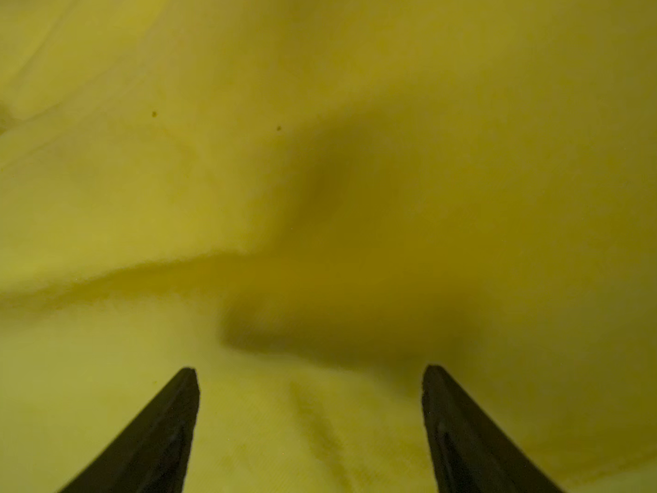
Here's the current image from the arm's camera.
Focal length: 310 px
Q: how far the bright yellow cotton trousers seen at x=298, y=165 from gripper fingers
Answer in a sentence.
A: The straight-line distance between the gripper tips and the bright yellow cotton trousers seen at x=298, y=165 is 2.8 inches.
